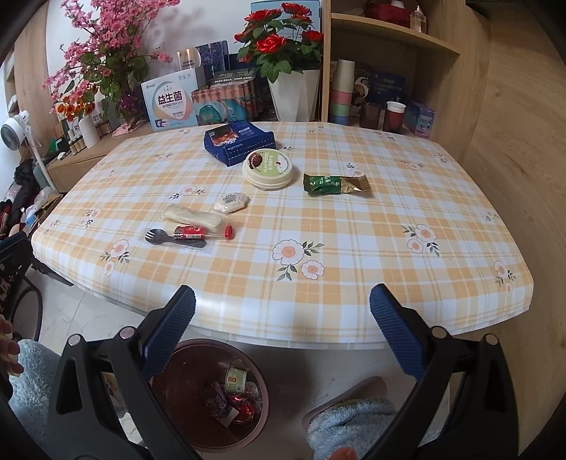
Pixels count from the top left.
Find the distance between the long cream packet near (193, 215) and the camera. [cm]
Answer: 29.4cm
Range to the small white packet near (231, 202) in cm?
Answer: 32.1cm
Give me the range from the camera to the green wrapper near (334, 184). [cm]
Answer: 33.8cm
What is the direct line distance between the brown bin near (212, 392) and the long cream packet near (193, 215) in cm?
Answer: 54.6cm
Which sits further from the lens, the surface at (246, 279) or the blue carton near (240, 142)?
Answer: The blue carton near (240, 142)
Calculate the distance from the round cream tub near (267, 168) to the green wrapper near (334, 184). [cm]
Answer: 11.2cm
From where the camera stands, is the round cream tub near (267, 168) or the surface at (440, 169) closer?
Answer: The round cream tub near (267, 168)
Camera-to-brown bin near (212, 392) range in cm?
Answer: 48.2cm
